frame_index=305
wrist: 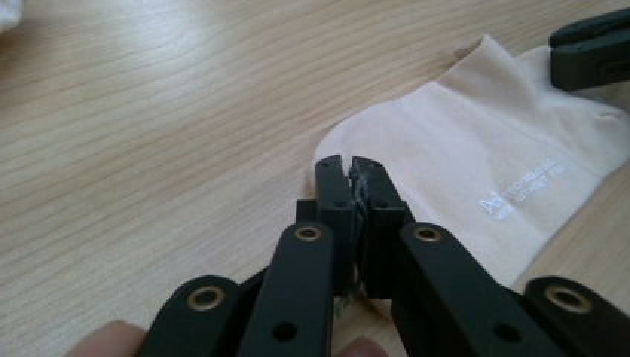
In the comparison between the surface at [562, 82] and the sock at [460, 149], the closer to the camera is the sock at [460, 149].
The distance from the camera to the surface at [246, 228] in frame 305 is 109mm.
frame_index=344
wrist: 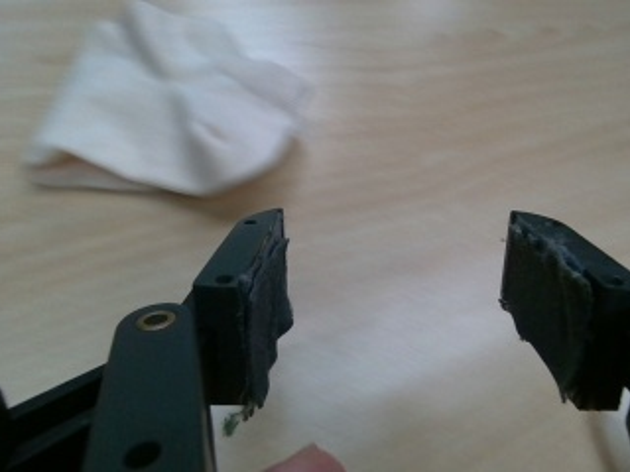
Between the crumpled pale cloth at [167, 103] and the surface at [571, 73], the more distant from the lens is the surface at [571, 73].
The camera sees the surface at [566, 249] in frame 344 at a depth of 77mm.
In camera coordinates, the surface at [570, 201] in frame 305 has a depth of 134mm.
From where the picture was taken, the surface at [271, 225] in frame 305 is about 111mm away.
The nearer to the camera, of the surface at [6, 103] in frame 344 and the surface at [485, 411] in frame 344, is the surface at [485, 411] in frame 344.
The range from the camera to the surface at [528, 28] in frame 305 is 203mm.
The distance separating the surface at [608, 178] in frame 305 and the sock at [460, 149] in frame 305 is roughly 80mm.
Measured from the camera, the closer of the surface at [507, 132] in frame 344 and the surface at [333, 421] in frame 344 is the surface at [333, 421] in frame 344.
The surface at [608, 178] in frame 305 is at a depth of 147mm.
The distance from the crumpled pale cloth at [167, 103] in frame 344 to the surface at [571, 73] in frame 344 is 234mm.
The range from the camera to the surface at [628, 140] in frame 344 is 216mm.
